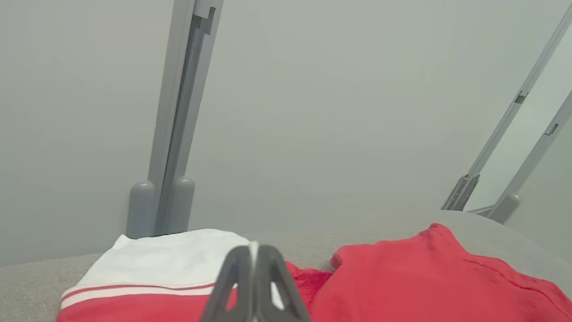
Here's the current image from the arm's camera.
Out of the point at (x=109, y=314) and the point at (x=81, y=155), which one is the farther away? the point at (x=81, y=155)
Now find how far the point at (x=204, y=4) is from the point at (x=68, y=196). Give it in cm. 32.7 centimetres
How far is the point at (x=390, y=60) from where the picture was taken, in cm? 81.4 centimetres
